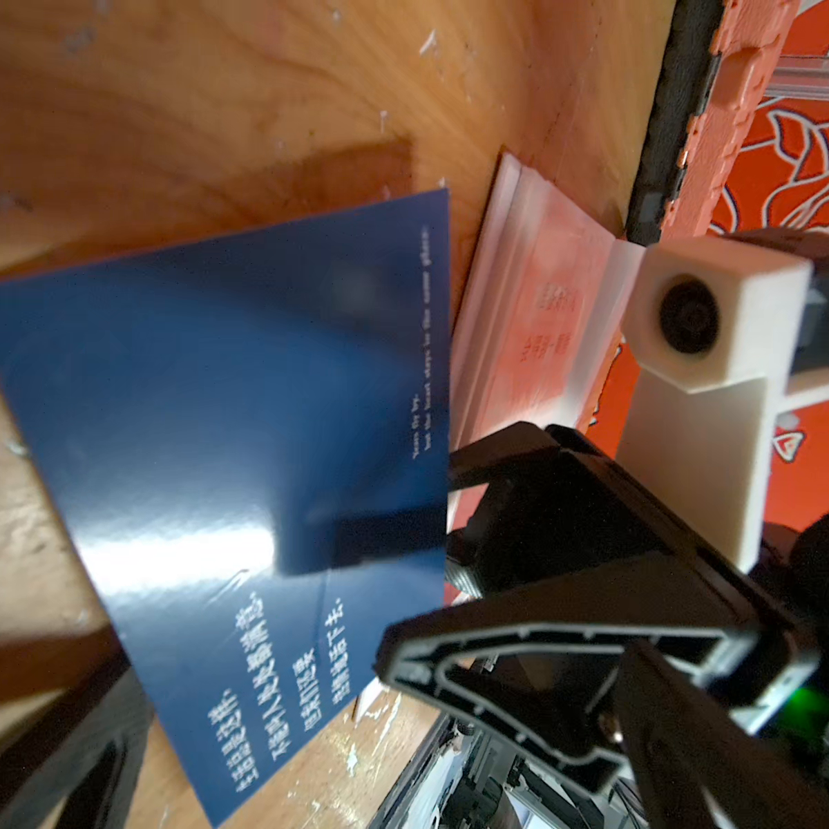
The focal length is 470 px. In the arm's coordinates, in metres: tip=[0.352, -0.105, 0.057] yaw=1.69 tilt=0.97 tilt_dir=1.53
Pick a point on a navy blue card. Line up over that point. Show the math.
Navy blue card: pixel (225, 378)
Where the gripper would land: (276, 586)
Gap right in the picture ~ 0.001 m
Gap up in the picture ~ 0.053 m
Picture right, in the arm's axes = (cos(yaw), sin(yaw)) = (cos(1.69), sin(1.69)) = (-0.119, 0.993)
Picture up, in the arm's axes = (-sin(yaw), cos(yaw)) = (-0.993, -0.119)
Move = gap right * picture right + gap up * picture up = 0.001 * (-0.119, 0.993) + 0.053 * (-0.993, -0.119) = (-0.053, -0.005) m
Goal = tip + move = (0.352, -0.105) + (-0.053, -0.005) = (0.299, -0.110) m
Distance to move = sqrt((-0.053)**2 + (-0.005)**2) = 0.053 m
Lined up to begin with (within 0.02 m)? 0.053 >= 0.02, so no
